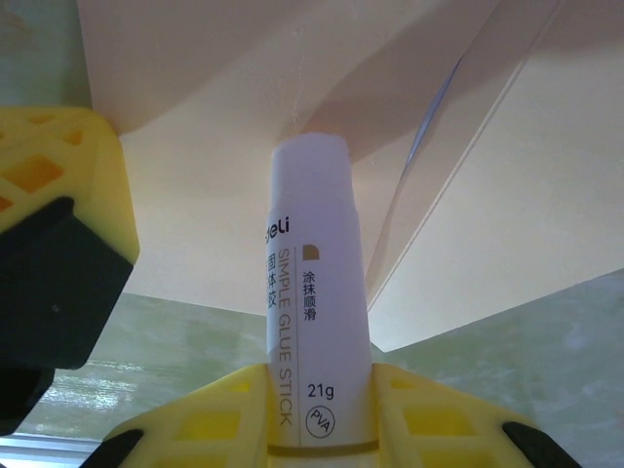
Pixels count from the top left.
What does the smooth white cylindrical glue stick measure lengthwise? Use inches.
2.9 inches
From where this photo was taken, how far away is the smooth white cylindrical glue stick? Use inches.
3.3 inches
Edge to edge, how wide is the smooth white cylindrical glue stick? Use inches.
0.9 inches
